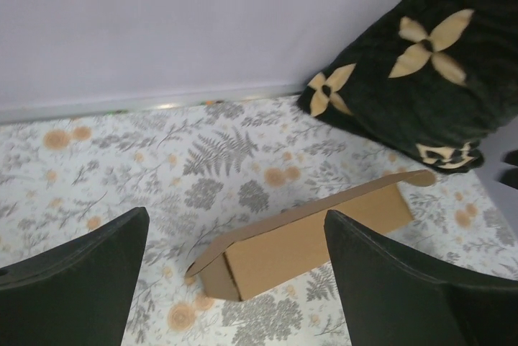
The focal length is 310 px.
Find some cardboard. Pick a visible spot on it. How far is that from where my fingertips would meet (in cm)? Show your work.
Where the fingertips would meet: at (238, 215), depth ≈ 14.9 cm
Cardboard: at (262, 254), depth ≈ 33.0 cm
Ahead = object depth − fingertip depth = 33.0 − 14.9 = 18.1 cm
Right of the fingertips ≈ 2.4 cm
Down from the fingertips ≈ 6.4 cm
Distance = √(ahead² + right² + down²) = √(18.1² + 2.4² + 6.4²) = 19.3 cm
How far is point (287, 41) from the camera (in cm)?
57.8
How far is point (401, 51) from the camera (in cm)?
57.6
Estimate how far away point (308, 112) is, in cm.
67.9
